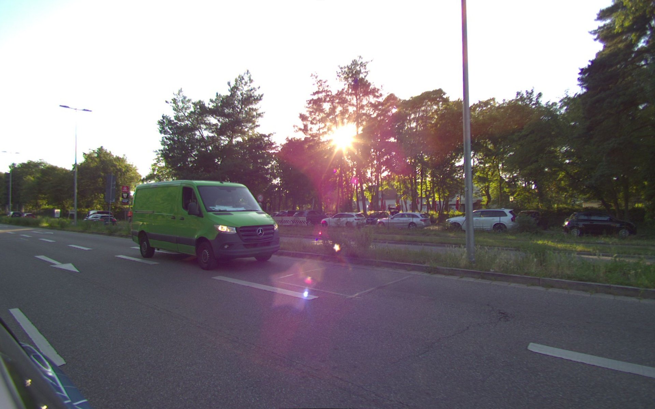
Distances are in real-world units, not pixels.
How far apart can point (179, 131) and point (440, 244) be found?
24994mm

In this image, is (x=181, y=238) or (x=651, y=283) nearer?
(x=651, y=283)

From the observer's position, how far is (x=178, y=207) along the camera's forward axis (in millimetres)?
9078

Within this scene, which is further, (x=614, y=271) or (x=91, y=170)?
(x=91, y=170)

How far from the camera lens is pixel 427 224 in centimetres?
2542

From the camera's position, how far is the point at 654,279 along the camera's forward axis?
5.44 m

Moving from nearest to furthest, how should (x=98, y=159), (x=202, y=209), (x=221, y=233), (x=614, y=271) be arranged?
(x=614, y=271), (x=221, y=233), (x=202, y=209), (x=98, y=159)

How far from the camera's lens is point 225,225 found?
28.5 ft

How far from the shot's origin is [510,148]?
1409 inches

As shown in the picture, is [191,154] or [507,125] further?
[507,125]

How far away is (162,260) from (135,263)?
84 cm

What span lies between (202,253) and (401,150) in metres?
32.7

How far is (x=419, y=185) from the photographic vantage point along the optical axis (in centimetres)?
5024

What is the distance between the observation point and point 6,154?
49.6 m

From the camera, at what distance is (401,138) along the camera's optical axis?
3825 centimetres

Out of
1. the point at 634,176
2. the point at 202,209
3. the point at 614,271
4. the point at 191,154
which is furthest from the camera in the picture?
the point at 191,154

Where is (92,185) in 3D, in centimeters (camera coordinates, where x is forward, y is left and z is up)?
(6342, 4283, 315)

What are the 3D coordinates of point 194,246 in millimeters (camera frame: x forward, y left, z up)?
(8762, 3279, -1077)

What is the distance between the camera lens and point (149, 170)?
149 ft

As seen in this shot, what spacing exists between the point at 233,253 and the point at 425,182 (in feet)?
135

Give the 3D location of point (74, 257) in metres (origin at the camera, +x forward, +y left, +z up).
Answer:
(11.41, 8.30, -1.76)

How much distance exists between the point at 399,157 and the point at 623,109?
840 inches

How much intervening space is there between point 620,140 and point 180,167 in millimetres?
32215
